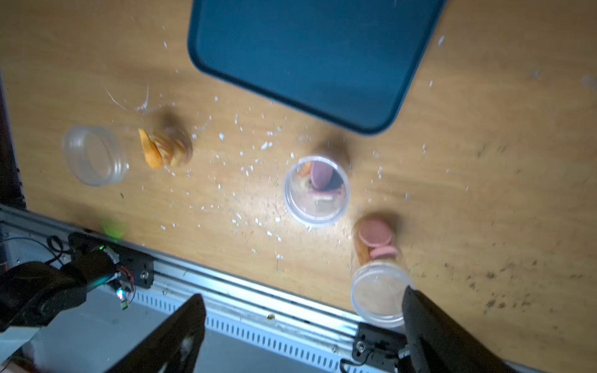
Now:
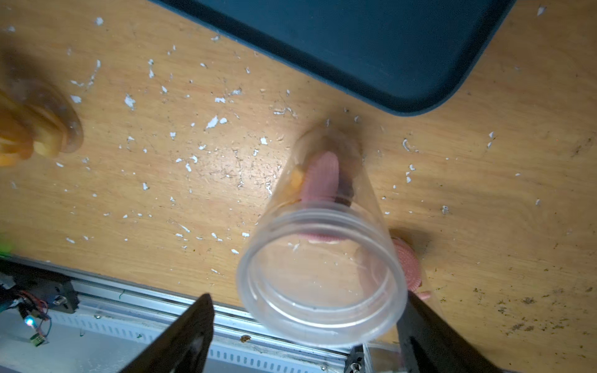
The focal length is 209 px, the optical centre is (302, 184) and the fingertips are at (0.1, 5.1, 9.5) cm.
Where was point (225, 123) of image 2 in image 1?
[271, 146]
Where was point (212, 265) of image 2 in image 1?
[252, 245]
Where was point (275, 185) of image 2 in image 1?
[296, 182]
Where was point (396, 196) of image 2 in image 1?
[374, 188]
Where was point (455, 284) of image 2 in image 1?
[429, 259]
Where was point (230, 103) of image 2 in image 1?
[275, 135]
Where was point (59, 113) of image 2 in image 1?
[184, 143]
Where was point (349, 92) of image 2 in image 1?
[338, 125]
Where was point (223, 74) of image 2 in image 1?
[272, 120]
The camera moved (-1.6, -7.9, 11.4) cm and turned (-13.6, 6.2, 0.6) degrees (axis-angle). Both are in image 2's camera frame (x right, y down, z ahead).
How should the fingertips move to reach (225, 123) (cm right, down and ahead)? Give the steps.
In image 1: (271, 146)
Lens distortion: small
Corrected for the turn = (271, 146) rotated by (13.6, -6.2, -0.6) degrees = (243, 90)
Shift in y = 90 - 123 = -33 px
Pixels from centre = 90 - 184 = -94 px
Depth = (focal length · move down - pixels from centre · move ahead) / shift = (209 · (-7.9) - (-94) · 11.4) / (-33) = (-1651.1 - (-1071.6)) / (-33) = -579.5 / (-33) = 17.6 cm
Right of the camera ≈ -6.4 cm
Down from the camera ≈ -4.9 cm
Offset = (right, down, depth) - fingertips = (-6.4, -4.9, 17.6) - (0.1, 5.1, 9.5) = (-6.5, -10.0, 8.1) cm
Between the fingers? no
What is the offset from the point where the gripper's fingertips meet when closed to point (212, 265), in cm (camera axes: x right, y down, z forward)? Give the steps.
In image 1: (252, 245)
Lens distortion: small
Corrected for the turn = (252, 245) rotated by (13.6, -6.2, -0.6) degrees = (230, 195)
Shift in y = 195 - 265 = -70 px
Pixels from centre = 195 - 184 = 11 px
Depth = (focal length · move down - pixels from centre · move ahead) / shift = (209 · (-7.9) - 11 · 11.4) / (-70) = (-1651.1 - 125.4) / (-70) = -1776.5 / (-70) = 25.4 cm
Right of the camera ≈ -11.0 cm
Down from the camera ≈ 9.1 cm
Offset = (right, down, depth) - fingertips = (-11.0, 9.1, 25.4) - (0.1, 5.1, 9.5) = (-11.1, 4.0, 15.9) cm
Between the fingers? no
